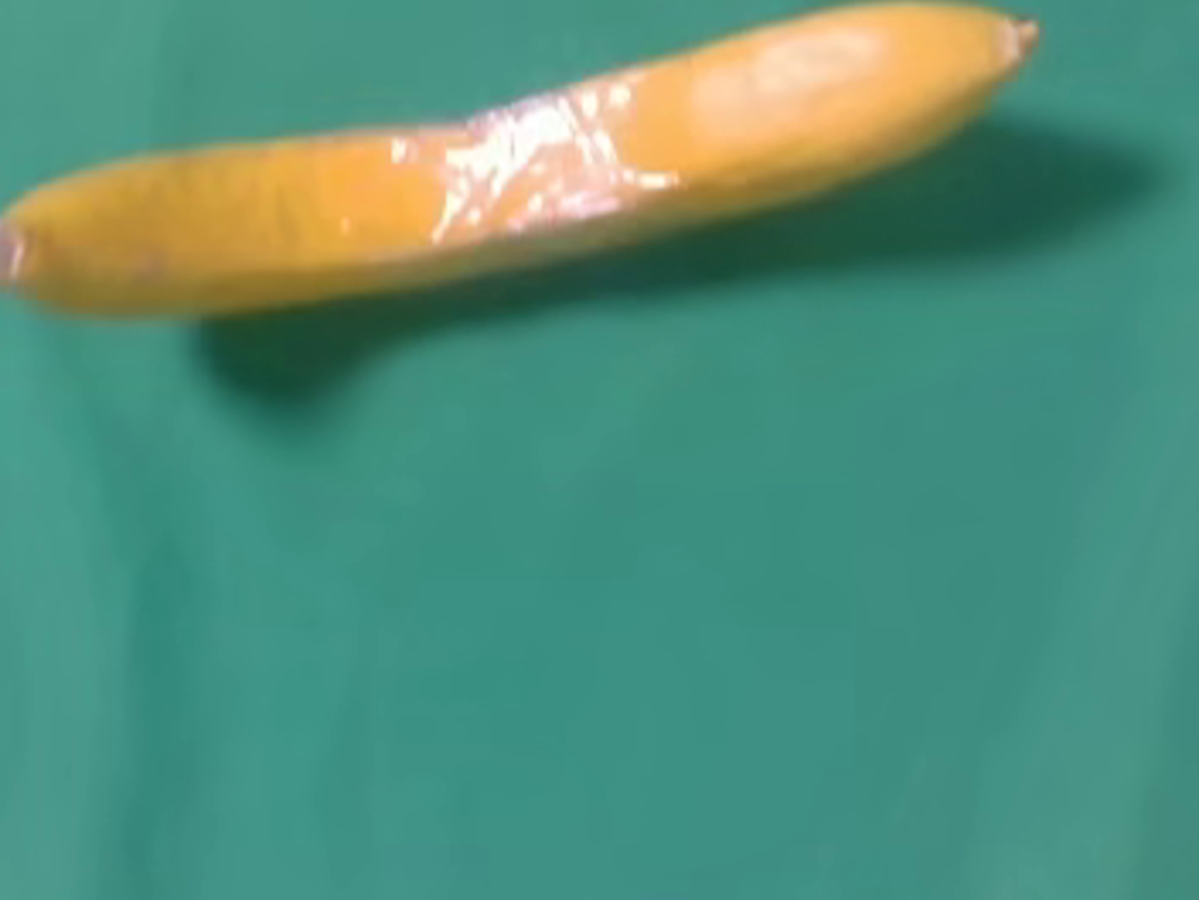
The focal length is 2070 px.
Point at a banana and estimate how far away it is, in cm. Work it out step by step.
Position in the image: (778, 114)
Opposite edges: (490, 113), (522, 263)
Size in the image = √((522 - 490)² + (263 - 113)²) = 153 px
Physical size ≈ 2.8 cm
Depth = focal length × physical size / size in the image = 2070 × 2.8 / 153 = 37.9 cm
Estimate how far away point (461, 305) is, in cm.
41.0
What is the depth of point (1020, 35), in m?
0.353
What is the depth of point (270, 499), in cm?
41.1
